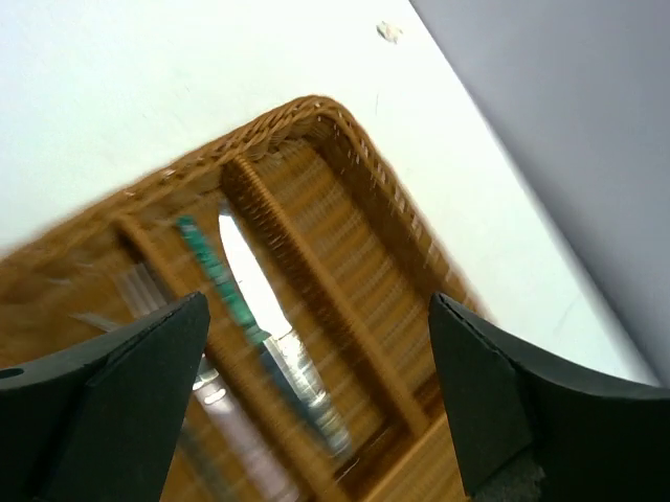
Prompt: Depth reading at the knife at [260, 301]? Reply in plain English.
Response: The knife at [260, 301] lies at roughly 33.0 cm from the camera.

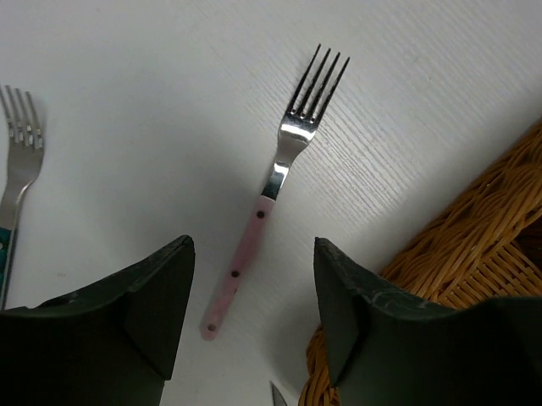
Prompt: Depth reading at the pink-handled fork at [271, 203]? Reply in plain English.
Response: The pink-handled fork at [271, 203] lies at roughly 23.3 cm from the camera.

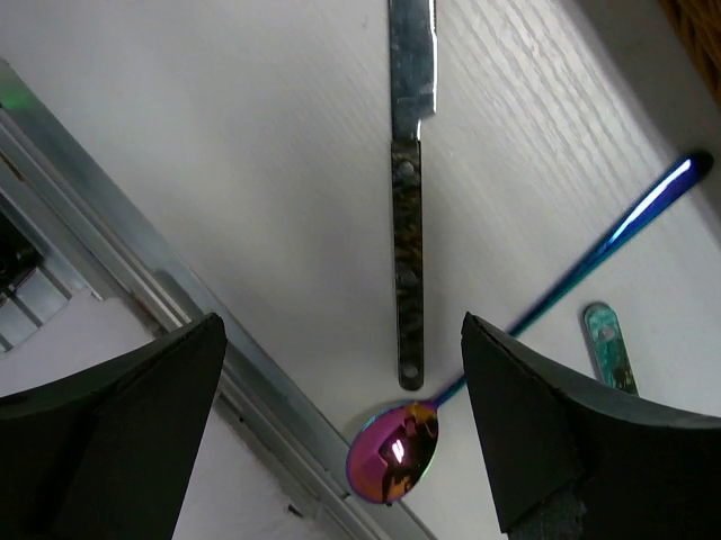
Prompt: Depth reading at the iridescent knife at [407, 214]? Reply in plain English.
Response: The iridescent knife at [407, 214] lies at roughly 18.4 cm from the camera.

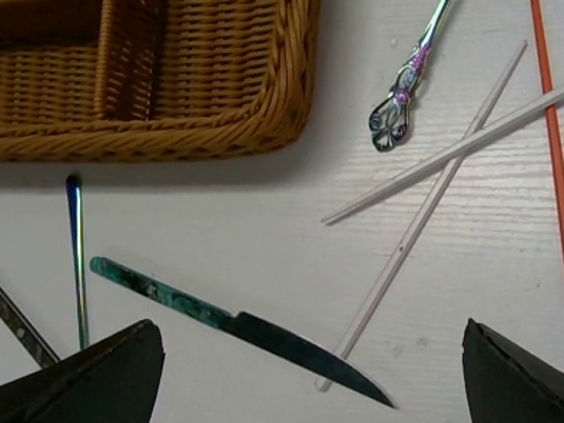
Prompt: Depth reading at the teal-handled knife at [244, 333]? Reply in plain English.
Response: The teal-handled knife at [244, 333] lies at roughly 35.3 cm from the camera.

